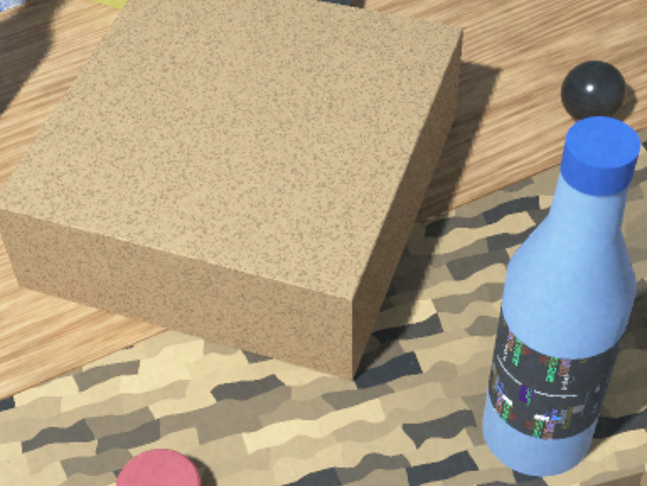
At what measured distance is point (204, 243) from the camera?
0.668 m

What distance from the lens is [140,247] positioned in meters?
0.671

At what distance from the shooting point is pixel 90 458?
67.4 cm

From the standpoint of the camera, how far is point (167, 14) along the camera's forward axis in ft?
2.618

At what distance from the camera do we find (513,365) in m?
0.602

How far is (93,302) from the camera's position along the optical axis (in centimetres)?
73.6

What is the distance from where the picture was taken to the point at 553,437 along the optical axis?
2.073 ft

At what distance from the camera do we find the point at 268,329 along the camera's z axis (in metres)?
0.691
